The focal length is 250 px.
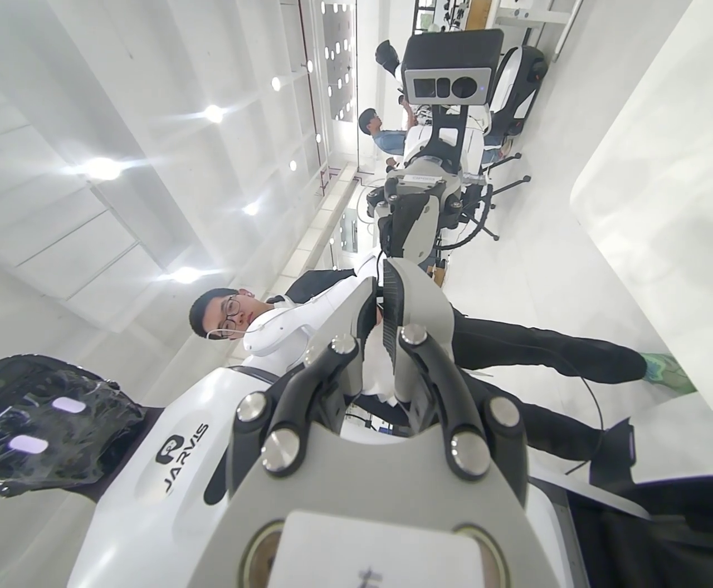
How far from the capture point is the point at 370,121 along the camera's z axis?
287.1 centimetres

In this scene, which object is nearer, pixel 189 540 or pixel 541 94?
pixel 189 540

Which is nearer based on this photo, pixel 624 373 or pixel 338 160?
pixel 624 373

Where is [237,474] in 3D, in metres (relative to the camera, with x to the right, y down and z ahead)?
(-0.032, 0.045, 0.056)

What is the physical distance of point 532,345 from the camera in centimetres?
89.2

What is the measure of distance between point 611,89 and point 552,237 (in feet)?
2.746

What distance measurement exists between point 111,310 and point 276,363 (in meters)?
3.796

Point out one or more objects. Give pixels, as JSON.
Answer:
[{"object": "zip tie", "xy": [382, 268]}]

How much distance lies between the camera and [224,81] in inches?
141.98

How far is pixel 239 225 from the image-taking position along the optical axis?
168.52 inches

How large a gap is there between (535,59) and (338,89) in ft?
15.387

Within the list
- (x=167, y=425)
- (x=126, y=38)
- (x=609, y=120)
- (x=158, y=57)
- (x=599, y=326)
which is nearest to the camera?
(x=167, y=425)

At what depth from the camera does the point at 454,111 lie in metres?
0.248

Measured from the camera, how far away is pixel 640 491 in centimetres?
53.4

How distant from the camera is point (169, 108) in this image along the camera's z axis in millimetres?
3092

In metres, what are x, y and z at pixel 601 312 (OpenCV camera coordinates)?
(1.090, 0.181, 1.213)

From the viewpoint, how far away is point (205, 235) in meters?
3.774

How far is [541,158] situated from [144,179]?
14.144ft
